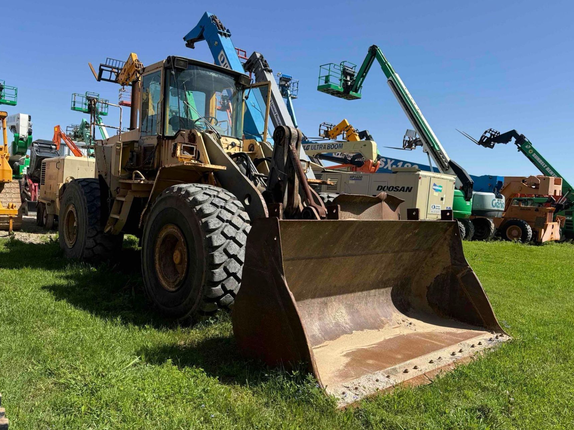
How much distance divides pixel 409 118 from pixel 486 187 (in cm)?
483

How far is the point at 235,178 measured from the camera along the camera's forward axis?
4832mm

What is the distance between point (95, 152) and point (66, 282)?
8.85 ft

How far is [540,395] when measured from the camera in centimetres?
331

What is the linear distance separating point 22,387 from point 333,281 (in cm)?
252

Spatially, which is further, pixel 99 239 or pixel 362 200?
pixel 99 239

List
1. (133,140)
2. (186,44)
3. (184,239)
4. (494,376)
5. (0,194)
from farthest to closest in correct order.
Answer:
(186,44)
(0,194)
(133,140)
(184,239)
(494,376)

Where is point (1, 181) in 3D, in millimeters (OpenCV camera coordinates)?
(-6316, -750, 10293)

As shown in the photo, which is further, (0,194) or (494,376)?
(0,194)

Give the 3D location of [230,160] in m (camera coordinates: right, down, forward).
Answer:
(-0.60, -0.57, 4.88)

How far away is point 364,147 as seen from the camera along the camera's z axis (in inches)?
699

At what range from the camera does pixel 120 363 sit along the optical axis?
3.32 meters

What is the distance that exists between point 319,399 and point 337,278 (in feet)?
5.03

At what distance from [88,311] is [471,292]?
148 inches

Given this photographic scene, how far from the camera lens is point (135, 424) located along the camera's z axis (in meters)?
2.61

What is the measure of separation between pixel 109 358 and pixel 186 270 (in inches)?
45.6

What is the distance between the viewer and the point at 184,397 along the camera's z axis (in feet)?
9.66

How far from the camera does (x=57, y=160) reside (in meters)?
12.3

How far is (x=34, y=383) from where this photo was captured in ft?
9.76

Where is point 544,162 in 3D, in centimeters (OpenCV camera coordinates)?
(1252, -258, 2296)

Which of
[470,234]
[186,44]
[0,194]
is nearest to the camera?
[0,194]

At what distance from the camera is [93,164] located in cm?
1246
